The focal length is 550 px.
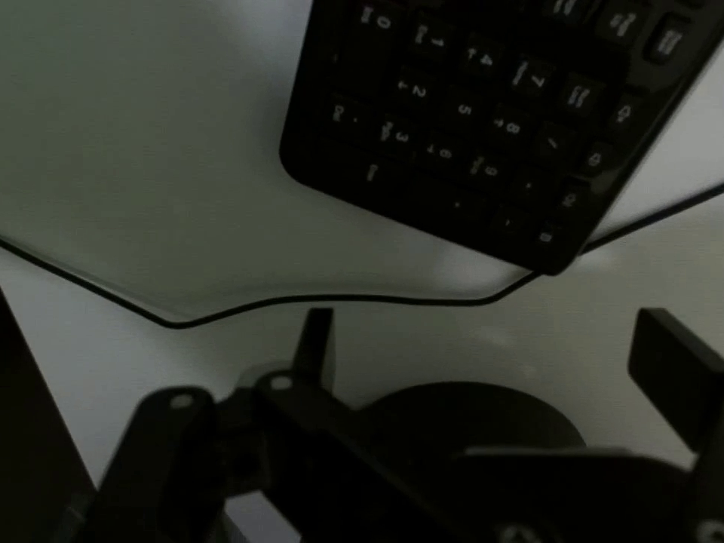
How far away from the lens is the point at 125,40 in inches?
8.86

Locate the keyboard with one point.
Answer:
(462, 112)

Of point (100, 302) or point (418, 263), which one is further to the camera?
point (100, 302)

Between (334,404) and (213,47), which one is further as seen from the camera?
(213,47)

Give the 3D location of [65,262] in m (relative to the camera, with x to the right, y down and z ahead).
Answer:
(-0.157, -0.005, 0.298)

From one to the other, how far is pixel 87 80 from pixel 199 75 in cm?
4.9

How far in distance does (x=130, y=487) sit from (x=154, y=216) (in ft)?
0.685

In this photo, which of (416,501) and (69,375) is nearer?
(416,501)

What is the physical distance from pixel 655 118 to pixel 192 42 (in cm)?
18.0

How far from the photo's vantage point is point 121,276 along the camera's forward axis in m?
0.300

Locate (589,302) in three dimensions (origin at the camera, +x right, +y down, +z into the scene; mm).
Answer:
(118, 16, 285)

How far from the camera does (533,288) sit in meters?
0.282

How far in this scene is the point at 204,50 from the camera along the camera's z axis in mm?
225

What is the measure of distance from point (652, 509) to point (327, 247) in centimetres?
21.1

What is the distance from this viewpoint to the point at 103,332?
12.93 inches

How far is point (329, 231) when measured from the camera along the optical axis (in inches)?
10.69

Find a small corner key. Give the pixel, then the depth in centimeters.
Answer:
(545, 236), 23.5 centimeters

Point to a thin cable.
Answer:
[372, 298]

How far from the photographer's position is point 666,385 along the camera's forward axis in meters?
0.139

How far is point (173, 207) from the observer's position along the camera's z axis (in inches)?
10.67
